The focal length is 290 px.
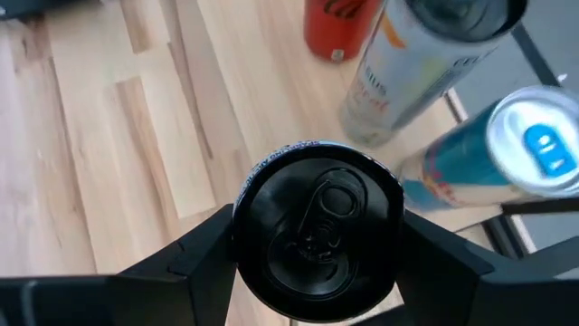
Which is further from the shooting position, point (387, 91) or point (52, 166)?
point (52, 166)

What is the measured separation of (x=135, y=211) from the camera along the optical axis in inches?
12.14

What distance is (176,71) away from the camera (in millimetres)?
341

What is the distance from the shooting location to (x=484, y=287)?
56mm

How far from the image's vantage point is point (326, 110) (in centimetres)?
28.0

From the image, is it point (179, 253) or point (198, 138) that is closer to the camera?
point (179, 253)

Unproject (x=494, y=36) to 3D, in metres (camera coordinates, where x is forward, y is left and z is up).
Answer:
(0.122, -0.087, 0.054)

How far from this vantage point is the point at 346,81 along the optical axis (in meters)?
0.286

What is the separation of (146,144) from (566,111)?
1.125 ft

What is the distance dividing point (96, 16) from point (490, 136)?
0.434 metres

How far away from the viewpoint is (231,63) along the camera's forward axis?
0.294 m

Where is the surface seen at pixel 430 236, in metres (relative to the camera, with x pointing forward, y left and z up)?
(0.076, -0.037, -0.019)

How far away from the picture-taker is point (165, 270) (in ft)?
0.198

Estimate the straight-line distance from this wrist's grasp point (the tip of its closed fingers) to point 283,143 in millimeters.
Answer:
171

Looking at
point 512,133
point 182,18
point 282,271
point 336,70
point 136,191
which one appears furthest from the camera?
point 182,18

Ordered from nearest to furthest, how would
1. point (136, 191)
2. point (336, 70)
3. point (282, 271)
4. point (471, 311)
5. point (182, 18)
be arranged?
point (471, 311), point (282, 271), point (336, 70), point (136, 191), point (182, 18)

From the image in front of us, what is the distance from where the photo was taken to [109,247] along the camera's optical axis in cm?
30.1

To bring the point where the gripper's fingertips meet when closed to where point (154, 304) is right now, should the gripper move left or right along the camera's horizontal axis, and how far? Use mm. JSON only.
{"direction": "left", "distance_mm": 32}

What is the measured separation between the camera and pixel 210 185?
31.3cm

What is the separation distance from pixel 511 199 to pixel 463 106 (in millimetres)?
208

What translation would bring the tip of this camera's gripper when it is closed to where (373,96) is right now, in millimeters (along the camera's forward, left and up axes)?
(80, -46, 63)

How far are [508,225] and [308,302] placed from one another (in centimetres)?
28.0

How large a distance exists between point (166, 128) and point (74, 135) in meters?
0.105

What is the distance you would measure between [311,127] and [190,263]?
22.6 centimetres

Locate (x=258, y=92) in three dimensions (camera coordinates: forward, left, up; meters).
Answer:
(0.286, 0.028, 0.070)

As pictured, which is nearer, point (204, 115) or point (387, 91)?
point (387, 91)

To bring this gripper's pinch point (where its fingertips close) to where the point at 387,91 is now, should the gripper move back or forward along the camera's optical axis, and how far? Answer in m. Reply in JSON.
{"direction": "forward", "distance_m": 0.065}
